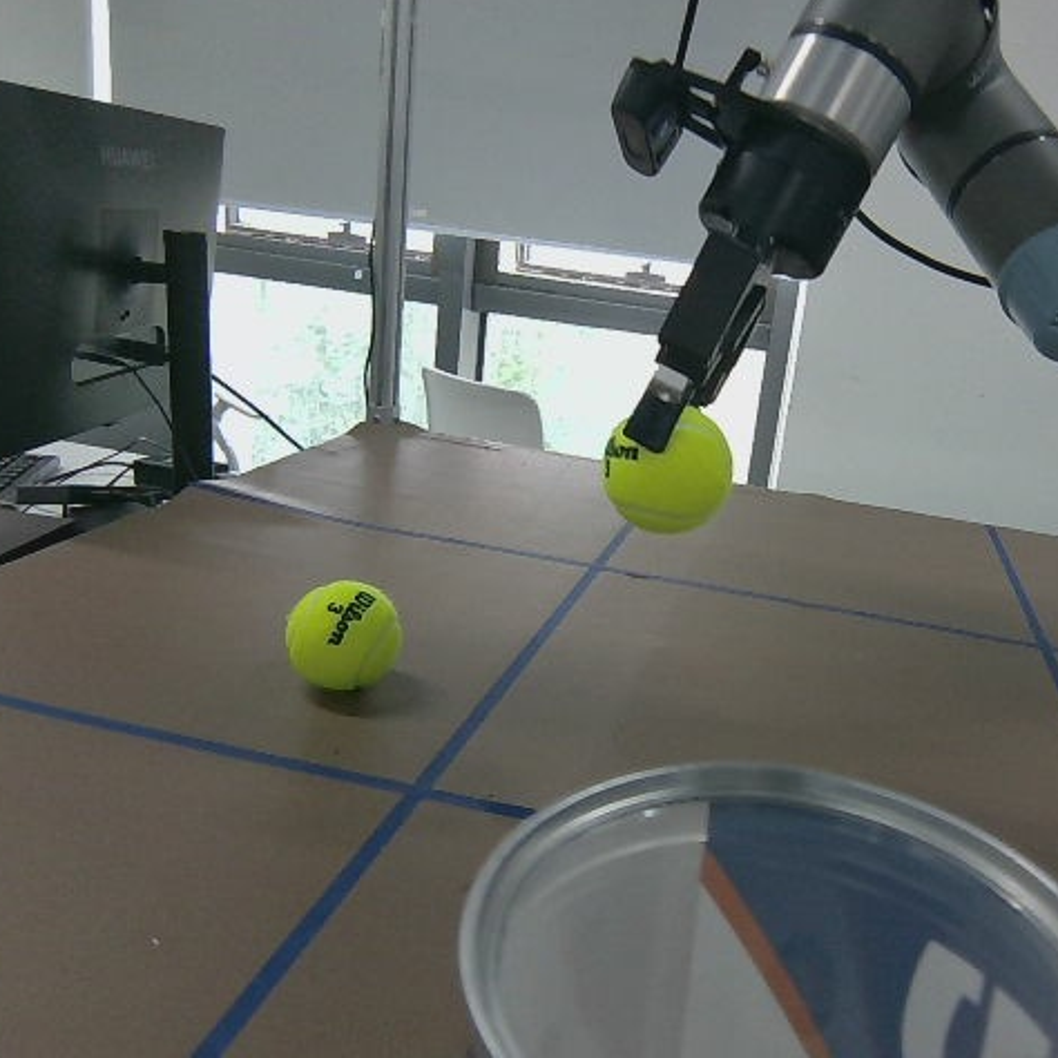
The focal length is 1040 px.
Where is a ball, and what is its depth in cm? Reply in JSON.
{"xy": [340, 632], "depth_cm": 62.4}
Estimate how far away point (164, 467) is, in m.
1.12
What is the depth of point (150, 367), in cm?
110.3
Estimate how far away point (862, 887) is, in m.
0.52
